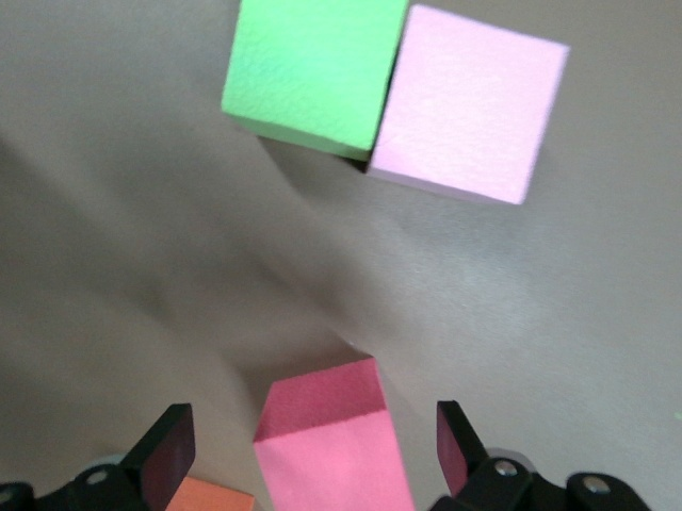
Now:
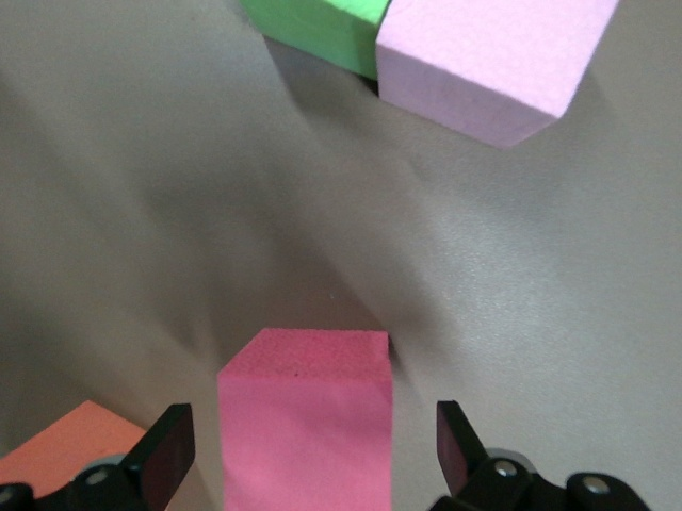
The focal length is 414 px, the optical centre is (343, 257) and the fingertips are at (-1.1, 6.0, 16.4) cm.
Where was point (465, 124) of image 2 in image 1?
[441, 192]
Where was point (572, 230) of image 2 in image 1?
[540, 259]
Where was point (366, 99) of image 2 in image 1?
[353, 176]
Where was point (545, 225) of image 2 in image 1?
[516, 257]
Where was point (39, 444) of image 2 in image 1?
out of view
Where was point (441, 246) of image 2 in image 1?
[433, 286]
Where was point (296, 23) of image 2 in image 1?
[291, 137]
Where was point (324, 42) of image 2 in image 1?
[317, 145]
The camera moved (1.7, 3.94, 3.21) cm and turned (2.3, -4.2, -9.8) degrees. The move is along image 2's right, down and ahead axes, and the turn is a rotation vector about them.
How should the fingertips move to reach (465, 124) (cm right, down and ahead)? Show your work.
Same point in image 1: (441, 192)
Lens distortion: small
With the camera's turn undone = (441, 192) rotated by (-2.3, 4.2, 9.8) degrees = (481, 228)
Shift in y = 228 - 124 = 104 px
Pixels from centre = 228 - 257 = -29 px
Depth = (focal length × move down - pixels from centre × move ahead) / shift = (414 × 3.94 - (-29) × 3.21) / 104 = (1631.16 - (-93.09)) / 104 = 1724.25 / 104 = 16.6 cm
Right of the camera = (x - centre x) × depth / focal length = (465 - 343) × 16.6 / 414 = 4.9 cm
Down from the camera = (y - centre y) × depth / focal length = (124 - 257) × 16.6 / 414 = -5.3 cm
Offset = (right, down, depth) - fingertips = (4.9, -5.3, 16.6) - (-1.1, 6.0, 16.4) = (6.0, -11.3, 0.2) cm
Between the fingers? no
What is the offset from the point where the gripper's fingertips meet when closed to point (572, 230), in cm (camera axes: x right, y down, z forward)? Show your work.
Same point in image 1: (540, 259)
Lens distortion: small
With the camera's turn undone = (540, 259) rotated by (-2.3, 4.2, 9.8) degrees = (574, 314)
Shift in y = 314 - 230 = 84 px
Pixels from centre = 314 - 257 = 57 px
Depth = (focal length × move down - pixels from centre × move ahead) / shift = (414 × 3.94 - 57 × 3.21) / 84 = (1631.16 - 182.97) / 84 = 1448.19 / 84 = 17.2 cm
Right of the camera = (x - centre x) × depth / focal length = (572 - 343) × 17.2 / 414 = 9.5 cm
Down from the camera = (y - centre y) × depth / focal length = (230 - 257) × 17.2 / 414 = -1.1 cm
Offset = (right, down, depth) - fingertips = (9.5, -1.1, 17.2) - (-1.1, 6.0, 16.4) = (10.6, -7.1, 0.8) cm
Between the fingers? no
